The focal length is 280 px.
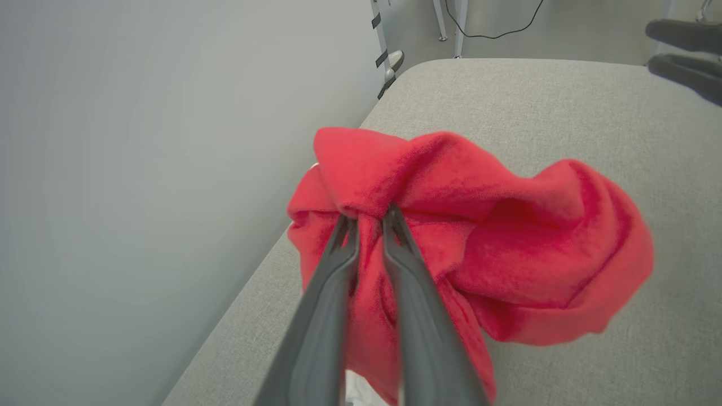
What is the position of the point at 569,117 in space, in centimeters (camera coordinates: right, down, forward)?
(29.9, -10.7, 38.3)

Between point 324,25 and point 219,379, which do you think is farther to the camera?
point 324,25

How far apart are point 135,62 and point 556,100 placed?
581mm

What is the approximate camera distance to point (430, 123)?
440mm

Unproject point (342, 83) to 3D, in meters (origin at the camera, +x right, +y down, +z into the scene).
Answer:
(-0.039, -0.249, 0.623)

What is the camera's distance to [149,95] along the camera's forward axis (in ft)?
1.126

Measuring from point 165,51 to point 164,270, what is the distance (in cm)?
30.2

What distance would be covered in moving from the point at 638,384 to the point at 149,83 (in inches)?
22.72

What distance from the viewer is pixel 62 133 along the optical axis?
28.5cm

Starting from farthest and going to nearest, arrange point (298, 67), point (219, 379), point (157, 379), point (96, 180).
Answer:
point (298, 67) → point (157, 379) → point (96, 180) → point (219, 379)

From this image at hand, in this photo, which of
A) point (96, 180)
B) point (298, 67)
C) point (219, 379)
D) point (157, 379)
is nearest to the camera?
point (219, 379)

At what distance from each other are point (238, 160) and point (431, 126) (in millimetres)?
324

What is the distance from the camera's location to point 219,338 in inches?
11.10

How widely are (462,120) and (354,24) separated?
1.118 ft

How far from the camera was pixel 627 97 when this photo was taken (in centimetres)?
37.8

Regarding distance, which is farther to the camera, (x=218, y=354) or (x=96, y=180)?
(x=96, y=180)

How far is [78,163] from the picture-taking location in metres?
0.296

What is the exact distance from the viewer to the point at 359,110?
2.291 ft

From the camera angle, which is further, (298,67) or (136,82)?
(298,67)

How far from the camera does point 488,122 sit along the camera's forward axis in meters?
0.412

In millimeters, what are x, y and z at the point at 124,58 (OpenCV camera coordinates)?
(-278, -159, 314)

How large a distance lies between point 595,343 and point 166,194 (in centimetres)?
50.8

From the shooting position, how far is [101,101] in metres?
0.307
